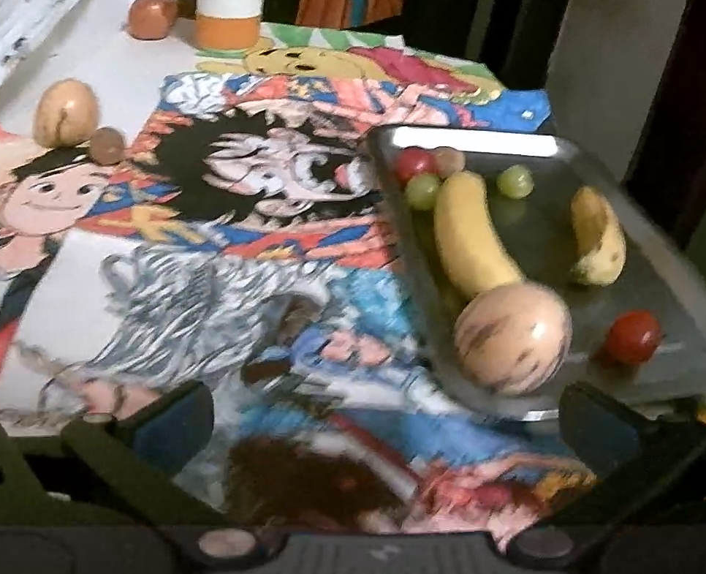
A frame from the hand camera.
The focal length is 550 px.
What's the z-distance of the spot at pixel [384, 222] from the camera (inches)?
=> 13.8 in
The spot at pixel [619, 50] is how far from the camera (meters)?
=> 1.260 m
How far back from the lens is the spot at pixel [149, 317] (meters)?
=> 0.242 m
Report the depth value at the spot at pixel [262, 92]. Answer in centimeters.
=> 47.1 cm
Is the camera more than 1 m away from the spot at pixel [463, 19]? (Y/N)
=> Y
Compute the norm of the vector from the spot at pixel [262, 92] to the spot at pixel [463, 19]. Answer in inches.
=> 78.0 in
